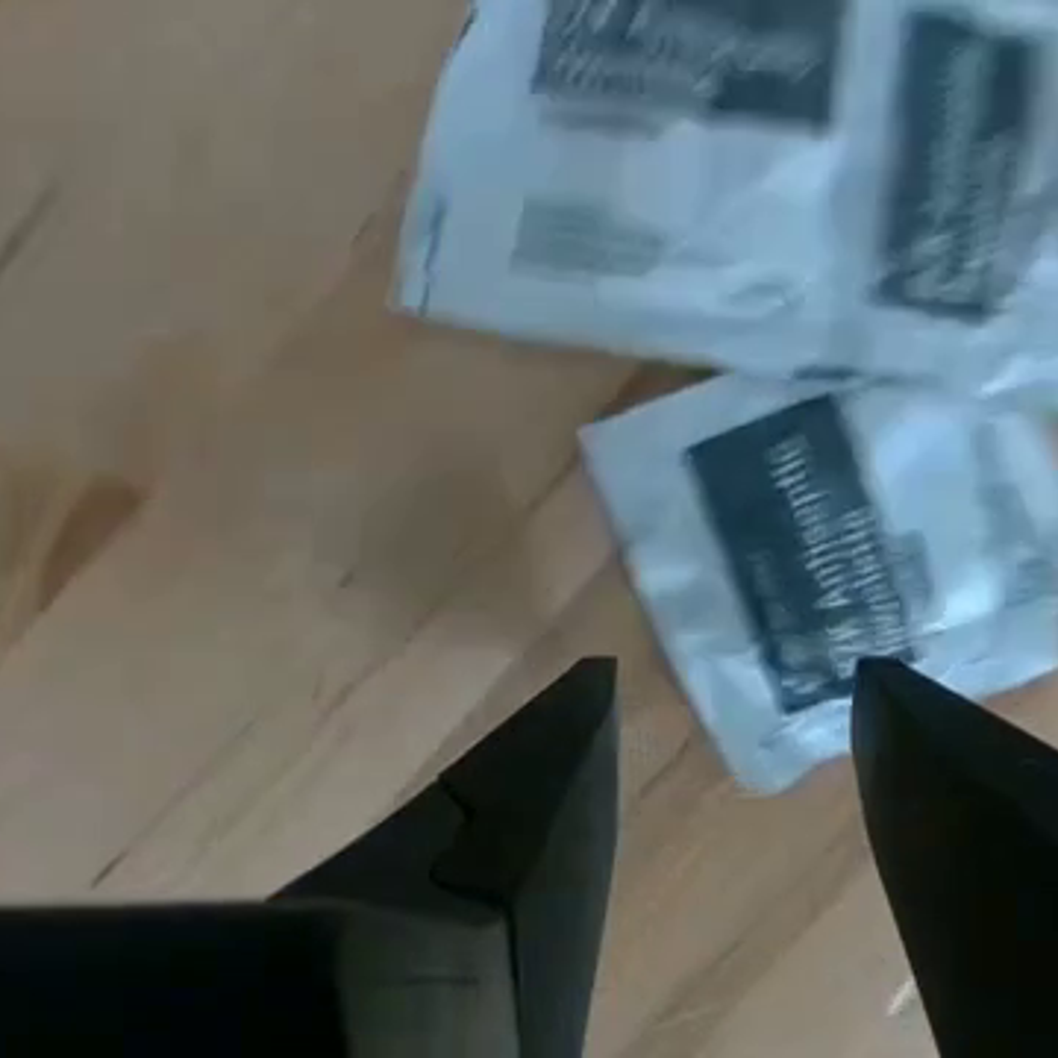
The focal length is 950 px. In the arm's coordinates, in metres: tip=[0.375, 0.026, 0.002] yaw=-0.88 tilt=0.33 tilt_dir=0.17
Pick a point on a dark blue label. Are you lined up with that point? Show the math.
Dark blue label: pixel (833, 559)
Going straight down, the gripper lands at: (732, 672)
Offset right in the image ≈ 0.013 m
Offset up in the image ≈ 0.014 m
Image right, in the arm's axes = (cos(yaw), sin(yaw)) = (cos(-0.88), sin(-0.88)) = (0.637, -0.771)
Image up, in the arm's axes = (-sin(yaw), cos(yaw)) = (0.771, 0.637)
Move = offset right · image right + offset up · image up = 0.013 · (0.637, -0.771) + 0.014 · (0.771, 0.637) = (0.019, -0.001) m
Target = tip + move = (0.375, 0.026) + (0.019, -0.001) = (0.394, 0.025) m
Distance to move = √(0.019² + (-0.001)²) = 0.019 m
Lined up (within 0.02 m)? 0.019 < 0.02, so yes
